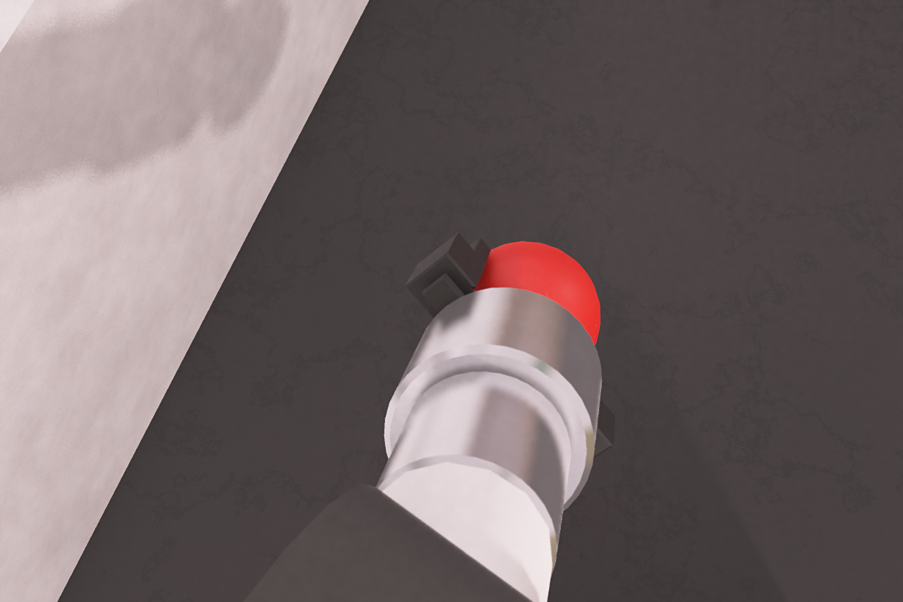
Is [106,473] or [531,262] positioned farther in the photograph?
[106,473]

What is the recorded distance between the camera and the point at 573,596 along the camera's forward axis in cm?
79.3

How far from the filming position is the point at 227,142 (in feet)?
2.626

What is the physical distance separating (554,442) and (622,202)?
54.3 centimetres

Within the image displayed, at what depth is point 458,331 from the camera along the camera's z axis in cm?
42.2

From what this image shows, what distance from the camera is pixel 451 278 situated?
1.542 ft

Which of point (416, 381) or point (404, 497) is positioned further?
point (416, 381)

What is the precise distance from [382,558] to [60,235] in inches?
16.27

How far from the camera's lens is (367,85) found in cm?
94.9

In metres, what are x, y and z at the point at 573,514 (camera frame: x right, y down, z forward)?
(0.083, 0.145, 0.814)

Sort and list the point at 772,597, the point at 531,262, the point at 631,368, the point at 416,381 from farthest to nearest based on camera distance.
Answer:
the point at 631,368, the point at 772,597, the point at 531,262, the point at 416,381

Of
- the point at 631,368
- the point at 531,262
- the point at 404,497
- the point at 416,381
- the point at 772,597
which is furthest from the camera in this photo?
the point at 631,368

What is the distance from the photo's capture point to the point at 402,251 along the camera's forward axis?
0.892 meters

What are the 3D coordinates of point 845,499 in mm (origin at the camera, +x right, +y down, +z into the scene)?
(268, 135, 815)

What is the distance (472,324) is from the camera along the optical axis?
425mm

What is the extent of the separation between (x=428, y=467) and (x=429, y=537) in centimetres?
5.9

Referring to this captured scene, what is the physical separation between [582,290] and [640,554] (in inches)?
13.67

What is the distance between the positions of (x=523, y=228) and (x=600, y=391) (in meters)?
0.455

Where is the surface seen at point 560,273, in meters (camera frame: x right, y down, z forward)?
(0.046, -0.011, 0.507)

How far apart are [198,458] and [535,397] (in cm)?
48.7

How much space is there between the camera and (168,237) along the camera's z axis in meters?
0.762

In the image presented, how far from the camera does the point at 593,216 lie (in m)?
0.901

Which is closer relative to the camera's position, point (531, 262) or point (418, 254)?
point (531, 262)
